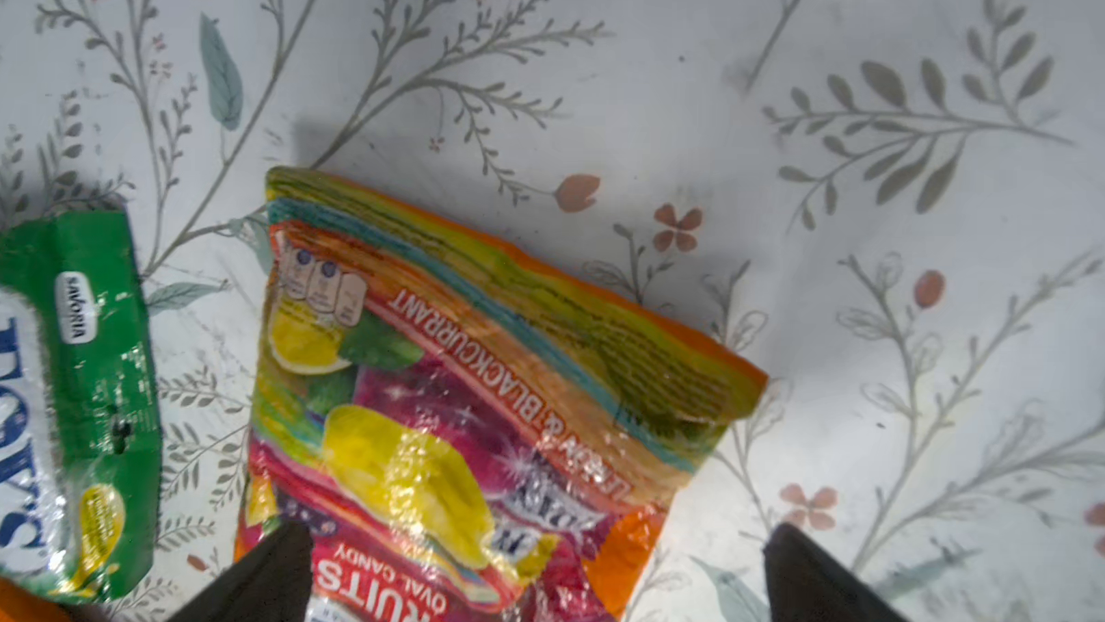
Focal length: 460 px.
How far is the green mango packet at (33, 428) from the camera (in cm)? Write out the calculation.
True size ≈ 12.4 cm
Edge pixels: (33, 222), (33, 592)
Size in the image = 592 - 222 = 370 px
Depth = focal length · true size / size in the image = 460 · 12.4 / 370 = 15.4 cm
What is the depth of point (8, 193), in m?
0.180
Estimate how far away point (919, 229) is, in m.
0.100
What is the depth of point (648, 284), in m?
0.118
